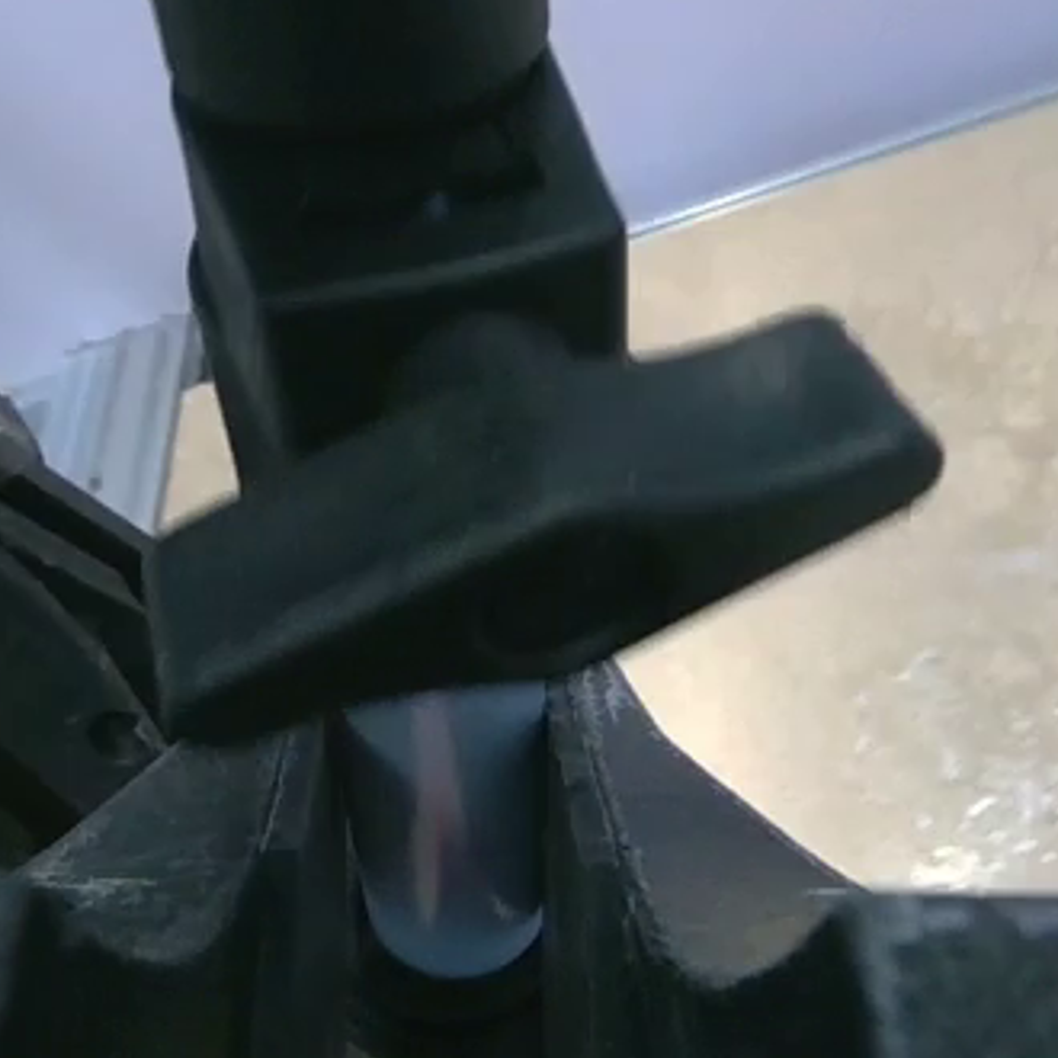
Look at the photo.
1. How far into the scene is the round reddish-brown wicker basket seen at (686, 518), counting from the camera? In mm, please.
Not in this picture
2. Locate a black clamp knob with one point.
(553, 501)
